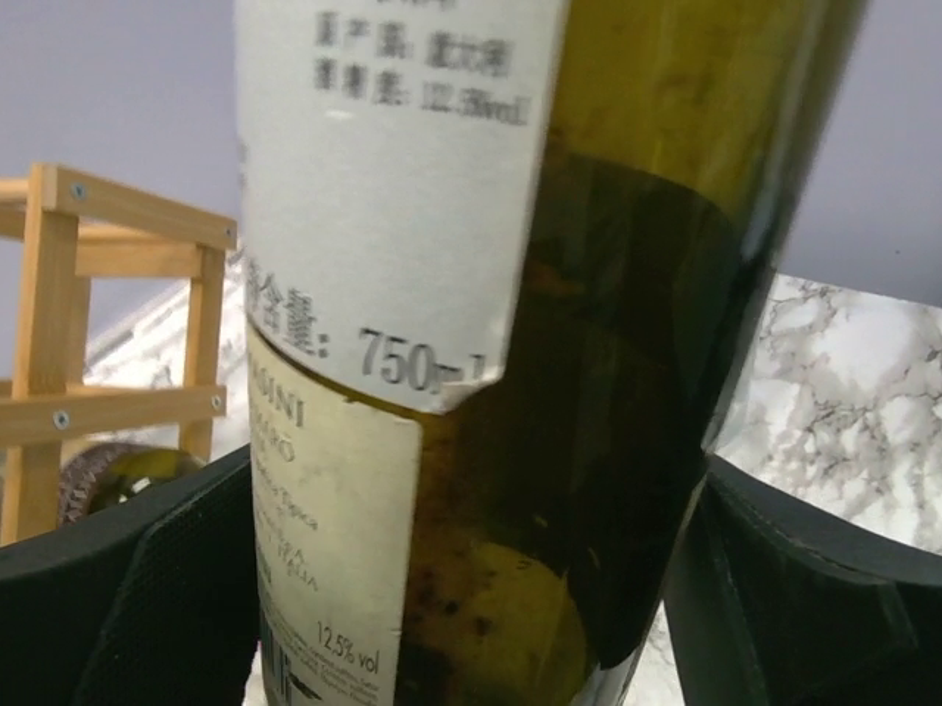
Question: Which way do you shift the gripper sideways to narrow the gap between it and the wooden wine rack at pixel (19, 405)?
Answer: left

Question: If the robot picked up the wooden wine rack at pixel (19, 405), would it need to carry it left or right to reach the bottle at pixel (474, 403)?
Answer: right

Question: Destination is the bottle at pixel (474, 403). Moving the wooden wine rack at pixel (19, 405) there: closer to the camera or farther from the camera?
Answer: closer

